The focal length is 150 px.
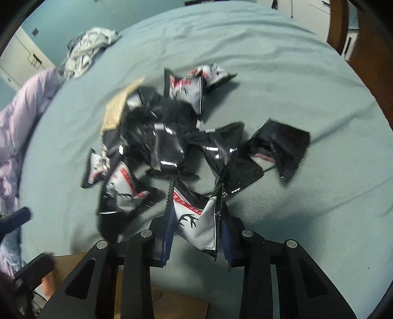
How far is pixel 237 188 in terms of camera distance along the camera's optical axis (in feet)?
0.424

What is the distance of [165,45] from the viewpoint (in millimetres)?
254

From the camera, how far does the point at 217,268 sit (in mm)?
118

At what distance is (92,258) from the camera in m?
0.052

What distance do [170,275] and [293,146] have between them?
168 millimetres

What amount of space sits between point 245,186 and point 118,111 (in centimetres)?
16.8

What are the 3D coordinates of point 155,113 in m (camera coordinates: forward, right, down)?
(0.146, -0.042, -0.054)

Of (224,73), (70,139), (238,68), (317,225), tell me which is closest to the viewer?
(317,225)

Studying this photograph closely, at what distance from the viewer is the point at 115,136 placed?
0.148 meters

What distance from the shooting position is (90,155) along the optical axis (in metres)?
0.165

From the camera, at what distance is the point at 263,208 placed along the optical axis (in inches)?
4.95

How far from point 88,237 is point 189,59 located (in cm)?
31.7

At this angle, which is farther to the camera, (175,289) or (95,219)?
(95,219)

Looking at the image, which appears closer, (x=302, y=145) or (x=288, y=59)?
(x=302, y=145)

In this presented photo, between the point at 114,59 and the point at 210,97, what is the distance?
13.80 inches

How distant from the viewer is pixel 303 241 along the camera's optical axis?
105 mm

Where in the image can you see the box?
(172, 302)

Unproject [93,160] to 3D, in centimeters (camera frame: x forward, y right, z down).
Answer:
(15.9, -12.9, -0.8)
